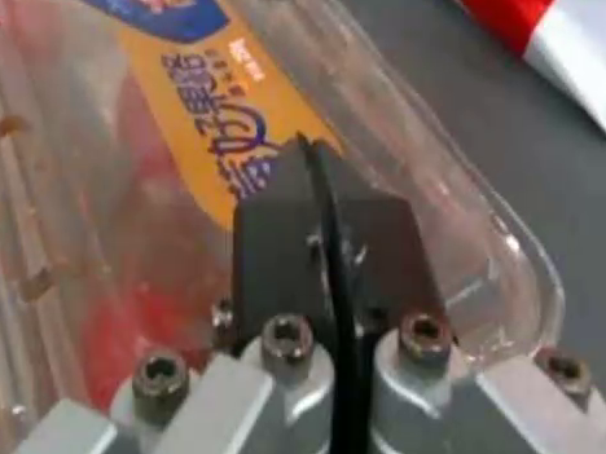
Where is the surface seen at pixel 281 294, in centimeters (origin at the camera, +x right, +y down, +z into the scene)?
(-0.4, 0.8, 10.5)

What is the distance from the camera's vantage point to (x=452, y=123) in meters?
0.235

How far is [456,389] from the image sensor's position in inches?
3.59

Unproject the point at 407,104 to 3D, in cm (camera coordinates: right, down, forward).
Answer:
(3.9, -3.5, 24.2)

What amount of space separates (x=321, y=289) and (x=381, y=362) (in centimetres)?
1.6

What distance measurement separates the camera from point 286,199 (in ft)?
0.416

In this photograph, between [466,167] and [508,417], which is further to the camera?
[466,167]

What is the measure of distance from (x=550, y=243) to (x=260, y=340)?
5.18 inches

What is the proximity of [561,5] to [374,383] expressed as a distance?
0.195m

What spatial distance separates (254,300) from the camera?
4.10 inches

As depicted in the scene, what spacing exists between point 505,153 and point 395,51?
61 mm

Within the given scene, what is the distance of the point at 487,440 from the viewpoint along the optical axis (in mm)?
86

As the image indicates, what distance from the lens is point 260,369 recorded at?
0.094 m

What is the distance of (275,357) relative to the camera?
0.093 m

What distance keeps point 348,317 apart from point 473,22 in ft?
0.747

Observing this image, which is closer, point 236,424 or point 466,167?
point 236,424

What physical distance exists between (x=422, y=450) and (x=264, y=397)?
2.6cm

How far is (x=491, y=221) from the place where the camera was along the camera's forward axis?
0.207 m

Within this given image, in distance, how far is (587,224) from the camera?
0.212 meters

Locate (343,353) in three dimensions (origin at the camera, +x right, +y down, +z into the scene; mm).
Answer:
(6, 15, 105)
